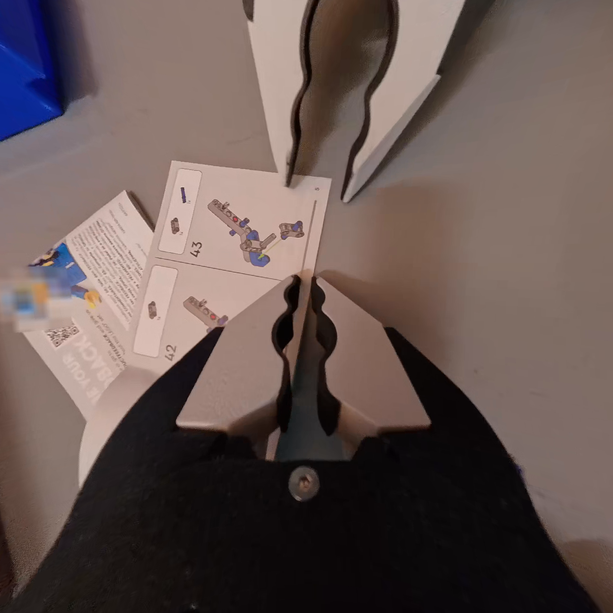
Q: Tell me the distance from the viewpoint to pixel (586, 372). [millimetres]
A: 133 mm.
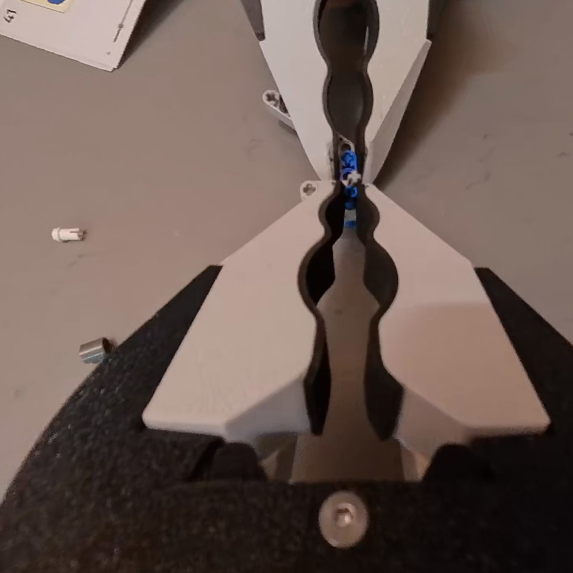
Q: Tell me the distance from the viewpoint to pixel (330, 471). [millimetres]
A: 149 mm.
